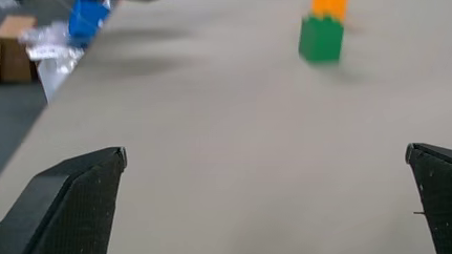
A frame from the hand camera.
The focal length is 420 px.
(1) Can I get the width of the green cube in cm? No need to be exact. Tell me briefly.
Solution: Close to 4 centimeters.
(2) I want to know how far the green cube is from the camera. Report lengths in cm. No need to be exact. Answer in a sentence.
Solution: The green cube sits about 40 centimeters away.
